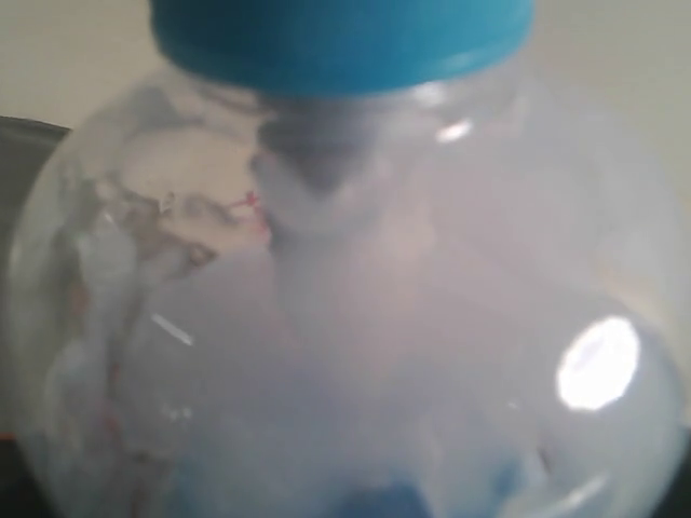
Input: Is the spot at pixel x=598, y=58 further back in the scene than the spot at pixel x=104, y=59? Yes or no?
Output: yes
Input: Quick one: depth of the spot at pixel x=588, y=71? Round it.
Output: The spot at pixel x=588, y=71 sits about 45 cm away.
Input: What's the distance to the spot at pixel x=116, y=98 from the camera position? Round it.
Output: About 34 cm.
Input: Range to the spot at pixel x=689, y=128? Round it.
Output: Estimated at 45 cm.
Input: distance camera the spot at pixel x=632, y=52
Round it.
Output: It's roughly 43 cm from the lens.
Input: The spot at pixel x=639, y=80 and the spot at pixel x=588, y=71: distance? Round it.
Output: roughly 4 cm
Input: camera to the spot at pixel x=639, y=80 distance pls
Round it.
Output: The depth is 44 cm.
